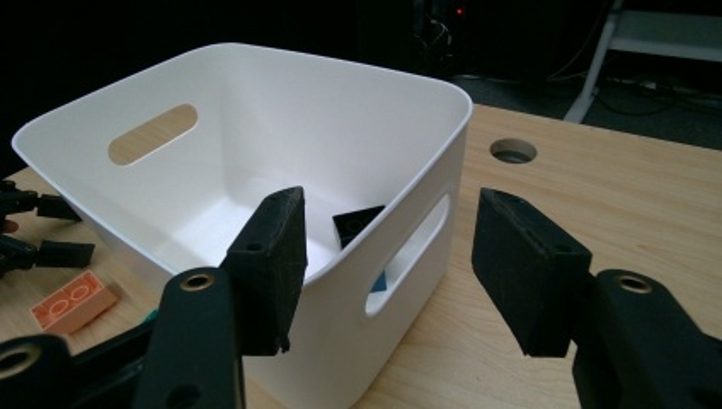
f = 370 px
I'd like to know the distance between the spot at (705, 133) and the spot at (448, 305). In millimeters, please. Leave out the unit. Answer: 1722
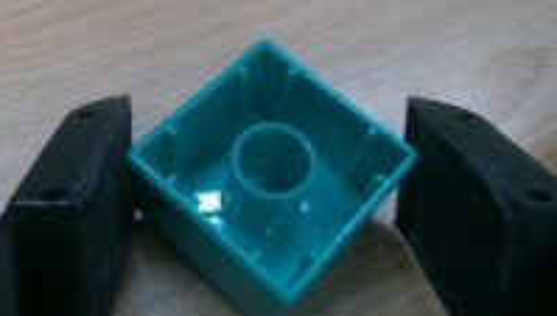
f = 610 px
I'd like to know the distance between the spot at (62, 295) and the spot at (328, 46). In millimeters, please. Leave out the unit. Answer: 83
